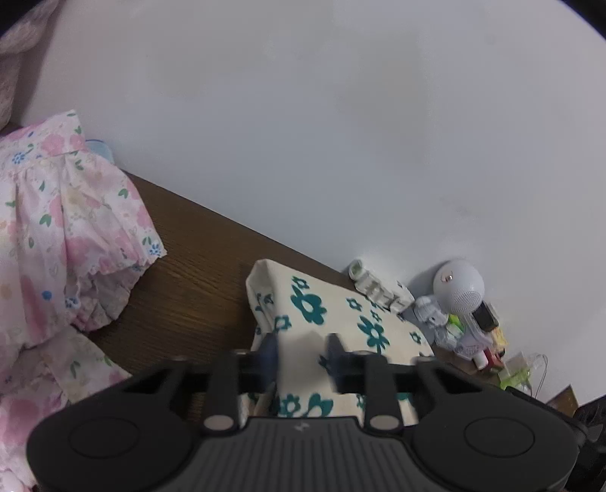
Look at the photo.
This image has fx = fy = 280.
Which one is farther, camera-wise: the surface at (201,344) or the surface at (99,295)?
the surface at (201,344)

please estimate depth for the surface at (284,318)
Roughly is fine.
7 inches

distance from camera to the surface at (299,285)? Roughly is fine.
8 inches

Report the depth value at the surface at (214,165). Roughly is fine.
11 inches

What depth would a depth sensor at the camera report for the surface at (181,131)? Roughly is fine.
9 inches

